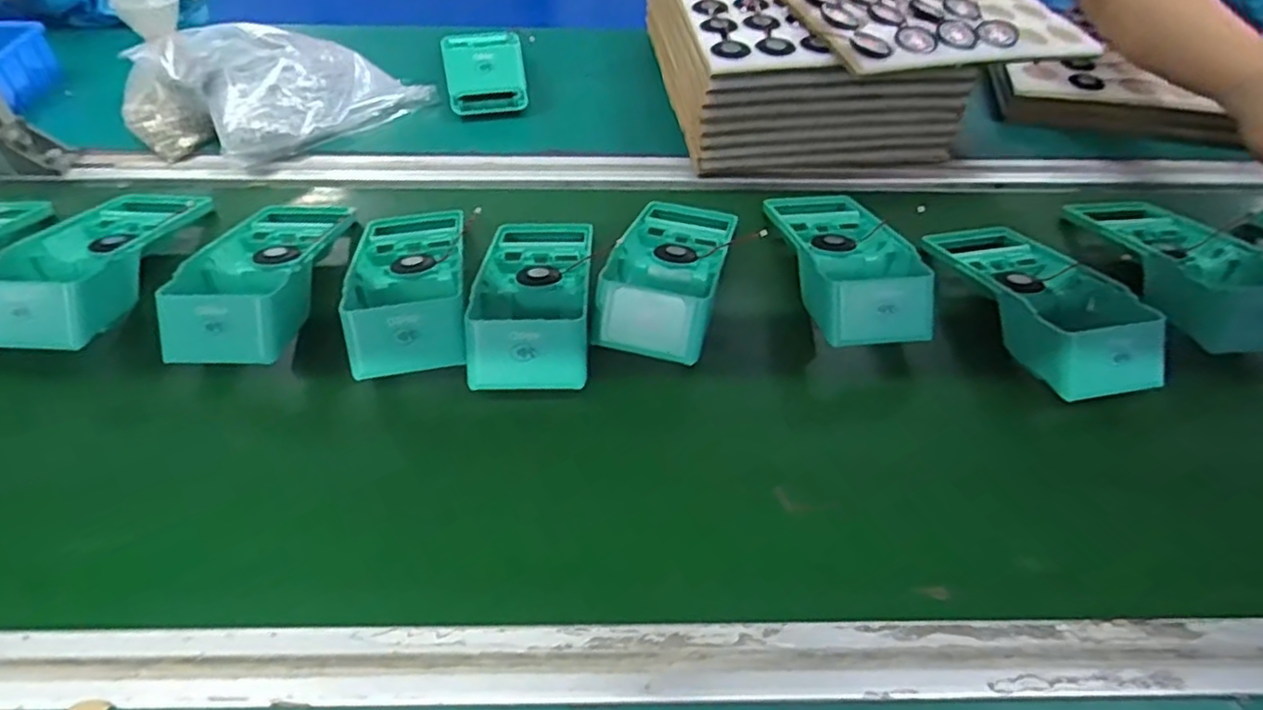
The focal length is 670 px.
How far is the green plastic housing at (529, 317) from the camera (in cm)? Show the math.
Endpoints: (529, 223), (529, 391)
True span ≈ 12.4 cm
Apparent span = 391 − 223 = 168 px
Depth = focal length × true span ÷ apparent span = 670 × 12.4 ÷ 168 = 49.5 cm
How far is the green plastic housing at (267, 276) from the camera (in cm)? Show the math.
Endpoints: (163, 361), (354, 210)
True span ≈ 18.6 cm
Apparent span = √((354 − 163)² + (361 − 210)²) = 243 px
Depth = focal length × true span ÷ apparent span = 670 × 18.6 ÷ 243 = 51.3 cm
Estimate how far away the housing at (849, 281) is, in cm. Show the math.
Endpoints: (764, 201), (931, 339)
True span ≈ 17.0 cm
Apparent span = √((931 − 764)² + (339 − 201)²) = 217 px
Depth = focal length × true span ÷ apparent span = 670 × 17.0 ÷ 217 = 52.5 cm
